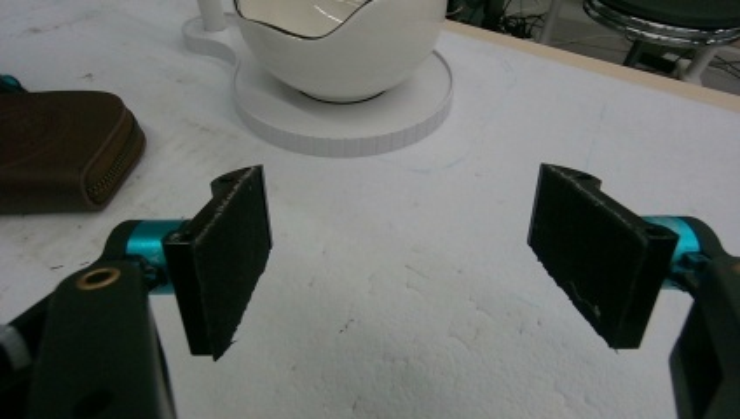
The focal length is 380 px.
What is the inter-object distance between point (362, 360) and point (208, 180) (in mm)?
141

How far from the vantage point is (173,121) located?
0.265m

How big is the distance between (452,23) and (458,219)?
28.9 centimetres

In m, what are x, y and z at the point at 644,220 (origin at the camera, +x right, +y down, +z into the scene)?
(0.059, 0.002, 0.080)

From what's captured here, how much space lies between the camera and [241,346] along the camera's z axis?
160mm

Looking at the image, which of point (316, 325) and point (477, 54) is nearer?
point (316, 325)

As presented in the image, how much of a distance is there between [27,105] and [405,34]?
0.751 feet

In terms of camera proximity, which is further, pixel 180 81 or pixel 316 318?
pixel 180 81

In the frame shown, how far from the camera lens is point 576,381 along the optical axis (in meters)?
0.152

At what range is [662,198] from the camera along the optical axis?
225 mm

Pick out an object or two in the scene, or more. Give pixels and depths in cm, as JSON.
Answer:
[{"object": "pouch", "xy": [61, 157], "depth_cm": 19.5}, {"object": "bowl", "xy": [341, 44], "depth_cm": 20.2}]

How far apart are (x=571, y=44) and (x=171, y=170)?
6.510 ft

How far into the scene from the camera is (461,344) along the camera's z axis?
16.2cm

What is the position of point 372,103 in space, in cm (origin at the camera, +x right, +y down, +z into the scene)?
(0.3, -7.3, 26.1)

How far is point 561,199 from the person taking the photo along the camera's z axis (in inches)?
3.83

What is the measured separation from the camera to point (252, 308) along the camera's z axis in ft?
0.562

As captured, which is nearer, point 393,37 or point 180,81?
point 393,37

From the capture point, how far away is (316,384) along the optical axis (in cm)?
15.0
